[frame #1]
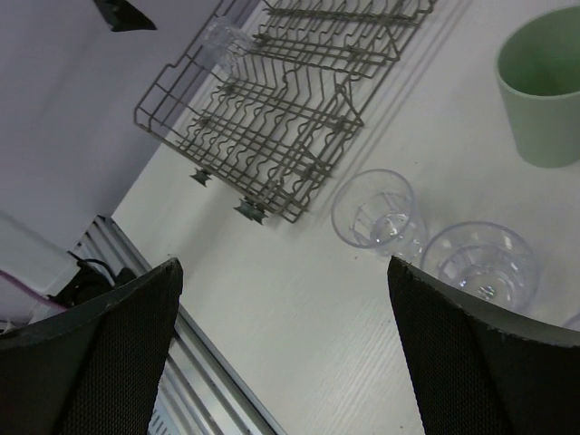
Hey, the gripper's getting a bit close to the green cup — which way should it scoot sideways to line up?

Right.

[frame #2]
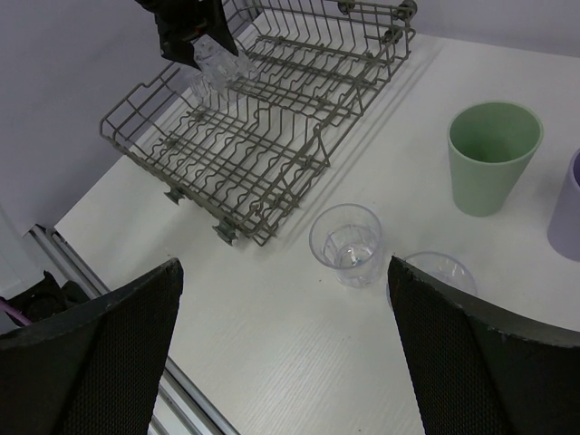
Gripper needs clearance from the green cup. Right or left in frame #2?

Left.

